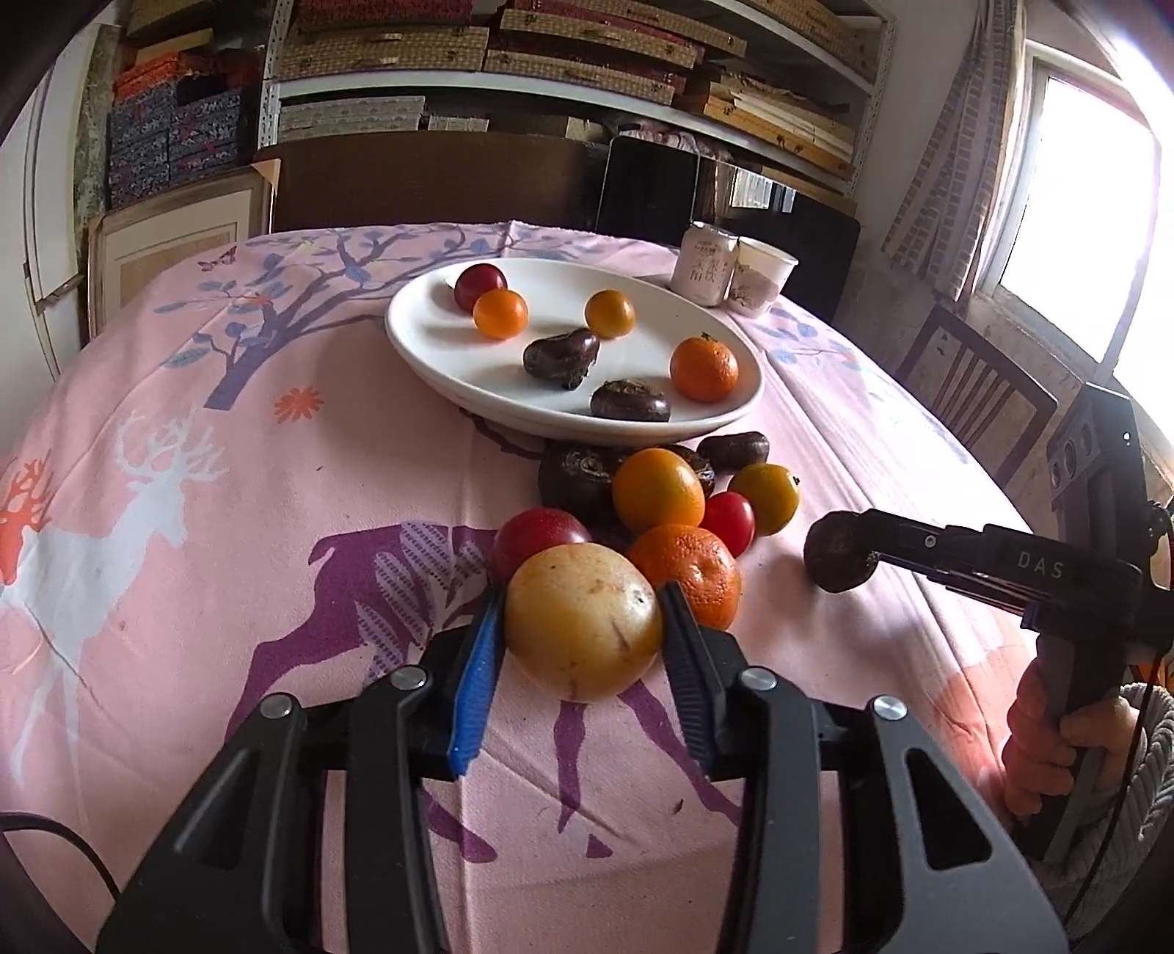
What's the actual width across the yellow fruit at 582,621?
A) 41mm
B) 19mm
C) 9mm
A

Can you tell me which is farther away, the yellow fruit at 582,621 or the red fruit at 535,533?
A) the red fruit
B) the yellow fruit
A

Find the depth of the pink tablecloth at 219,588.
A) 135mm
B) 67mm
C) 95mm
A

